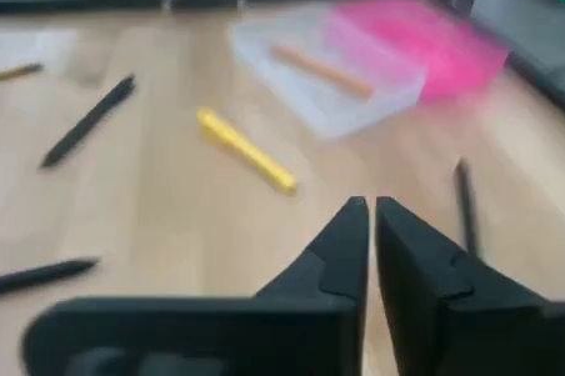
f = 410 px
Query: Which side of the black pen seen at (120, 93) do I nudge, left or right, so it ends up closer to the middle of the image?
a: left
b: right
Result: a: left
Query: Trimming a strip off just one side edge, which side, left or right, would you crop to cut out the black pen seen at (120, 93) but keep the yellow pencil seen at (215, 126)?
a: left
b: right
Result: a: left
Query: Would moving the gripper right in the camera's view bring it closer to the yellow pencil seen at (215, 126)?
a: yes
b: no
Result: b: no
